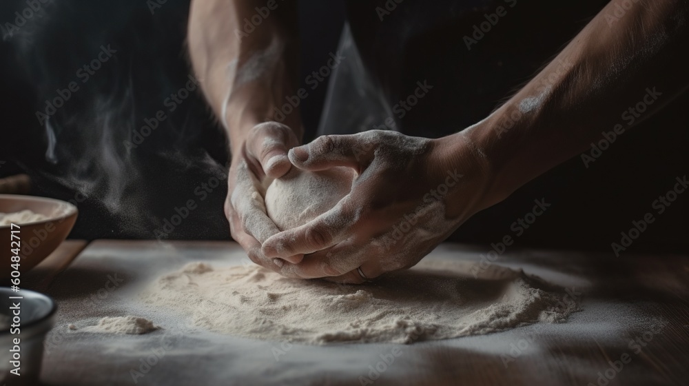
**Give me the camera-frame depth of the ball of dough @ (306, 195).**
I'd estimate 78.0 cm.

